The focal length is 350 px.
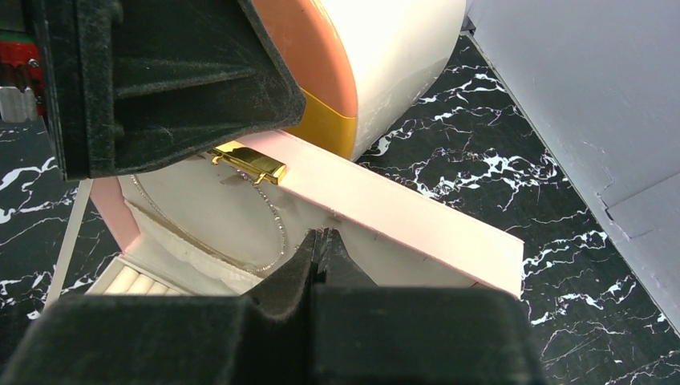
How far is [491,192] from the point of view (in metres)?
0.44

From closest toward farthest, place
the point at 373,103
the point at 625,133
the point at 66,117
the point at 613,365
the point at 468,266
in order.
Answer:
the point at 66,117
the point at 468,266
the point at 373,103
the point at 613,365
the point at 625,133

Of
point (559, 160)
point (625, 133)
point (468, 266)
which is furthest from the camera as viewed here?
point (559, 160)

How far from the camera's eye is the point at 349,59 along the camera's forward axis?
0.22 meters

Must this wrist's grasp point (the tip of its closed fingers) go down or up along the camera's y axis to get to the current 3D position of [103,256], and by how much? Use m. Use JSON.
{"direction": "down", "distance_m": 0.043}

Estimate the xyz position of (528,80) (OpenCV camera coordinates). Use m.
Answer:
(0.283, -0.174, 0.521)

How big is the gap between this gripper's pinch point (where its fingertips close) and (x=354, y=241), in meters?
0.01

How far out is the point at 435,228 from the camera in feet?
0.44

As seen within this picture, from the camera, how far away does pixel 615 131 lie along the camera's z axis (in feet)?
1.38

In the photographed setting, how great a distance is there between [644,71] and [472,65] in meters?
0.23

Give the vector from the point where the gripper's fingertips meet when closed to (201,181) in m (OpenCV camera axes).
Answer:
(-0.066, -0.025, 0.035)

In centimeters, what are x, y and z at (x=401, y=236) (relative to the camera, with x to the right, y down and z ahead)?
(2.3, 1.5, 13.0)

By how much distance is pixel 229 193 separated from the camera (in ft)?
0.60

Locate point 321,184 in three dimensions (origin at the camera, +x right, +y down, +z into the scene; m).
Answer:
(-0.007, -0.004, 0.137)

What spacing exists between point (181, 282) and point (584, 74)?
518mm

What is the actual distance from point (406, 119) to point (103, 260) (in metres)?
0.40

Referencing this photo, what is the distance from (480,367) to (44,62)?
0.306ft

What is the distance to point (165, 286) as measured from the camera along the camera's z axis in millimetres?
273

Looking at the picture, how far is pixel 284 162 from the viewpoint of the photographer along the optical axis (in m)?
0.14

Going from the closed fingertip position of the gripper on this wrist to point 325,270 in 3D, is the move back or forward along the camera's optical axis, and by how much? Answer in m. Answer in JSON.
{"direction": "back", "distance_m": 0.055}

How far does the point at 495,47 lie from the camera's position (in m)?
0.56

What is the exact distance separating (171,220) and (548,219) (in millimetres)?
428

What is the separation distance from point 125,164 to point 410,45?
0.23m

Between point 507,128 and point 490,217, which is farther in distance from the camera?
point 507,128

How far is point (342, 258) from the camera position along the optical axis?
106 millimetres

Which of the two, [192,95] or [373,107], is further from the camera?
[373,107]

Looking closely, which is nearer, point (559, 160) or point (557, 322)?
point (557, 322)
